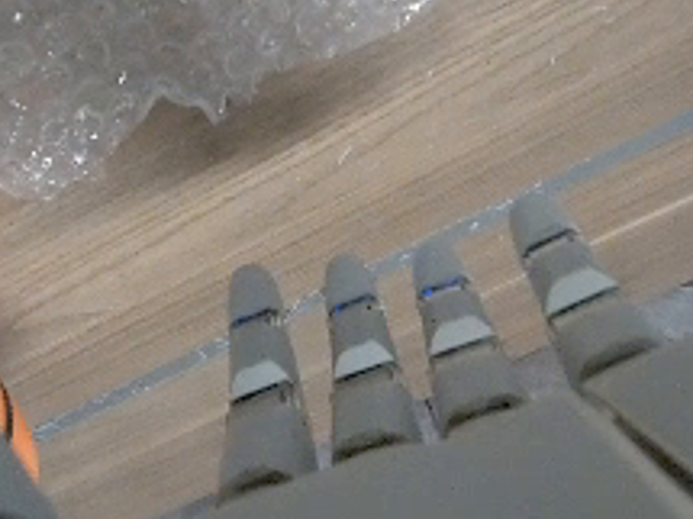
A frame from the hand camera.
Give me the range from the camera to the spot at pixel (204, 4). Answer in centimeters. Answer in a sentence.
The distance between the lens and the spot at pixel (204, 4) is 19 centimeters.

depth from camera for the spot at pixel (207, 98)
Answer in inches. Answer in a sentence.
In this image, the depth of the spot at pixel (207, 98) is roughly 8 inches.

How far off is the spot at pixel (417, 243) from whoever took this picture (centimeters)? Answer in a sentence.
The camera is separated from the spot at pixel (417, 243) by 35 centimeters.

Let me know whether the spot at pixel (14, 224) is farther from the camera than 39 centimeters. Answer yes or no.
no

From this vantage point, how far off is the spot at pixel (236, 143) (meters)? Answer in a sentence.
Along the camera's viewing axis, the spot at pixel (236, 143) is 0.24 meters out.

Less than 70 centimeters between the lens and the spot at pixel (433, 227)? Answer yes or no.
yes

